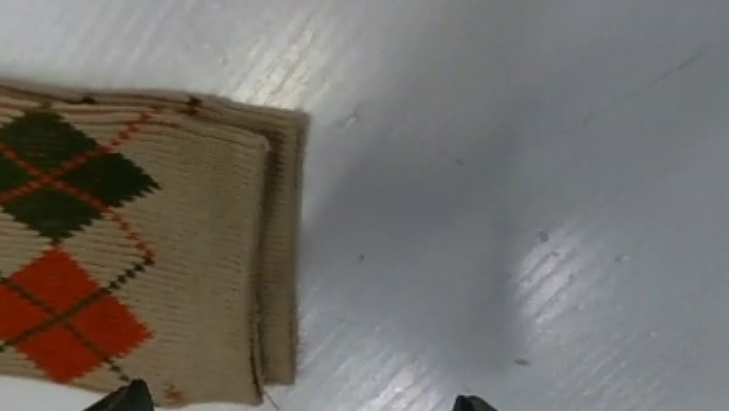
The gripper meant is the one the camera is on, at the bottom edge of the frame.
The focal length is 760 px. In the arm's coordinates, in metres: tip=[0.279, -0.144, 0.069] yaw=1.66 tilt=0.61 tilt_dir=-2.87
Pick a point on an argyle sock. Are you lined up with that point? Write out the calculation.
Argyle sock: pixel (94, 241)
Going straight down, the gripper lands at: (336, 326)
Error right in the picture ≈ -0.062 m
Error up in the picture ≈ 0.023 m
Picture right, in the arm's axes = (cos(yaw), sin(yaw)) = (cos(1.66), sin(1.66)) = (-0.089, 0.996)
Picture up, in the arm's axes = (-sin(yaw), cos(yaw)) = (-0.996, -0.089)
Move = error right × picture right + error up × picture up = -0.062 × (-0.089, 0.996) + 0.023 × (-0.996, -0.089) = (-0.017, -0.064) m
Target = tip + move = (0.279, -0.144) + (-0.017, -0.064) = (0.262, -0.208) m
Distance to move = √((-0.017)² + (-0.064)²) = 0.066 m
Lined up (within 0.02 m)? 0.066 ≥ 0.02, so no
